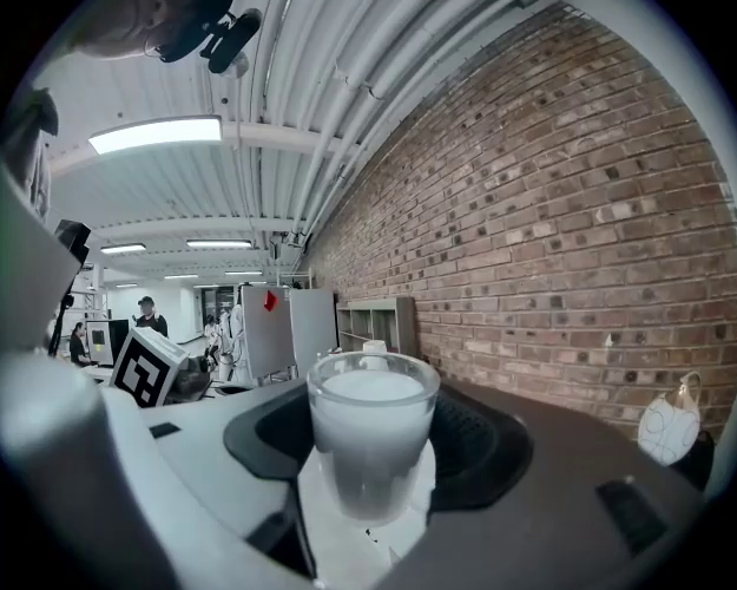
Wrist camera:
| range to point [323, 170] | 1.80 metres |
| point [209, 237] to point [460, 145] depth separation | 2.22 metres |
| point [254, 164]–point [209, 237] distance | 2.37 metres |
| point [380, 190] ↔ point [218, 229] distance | 2.92 metres |
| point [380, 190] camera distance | 1.23 metres |
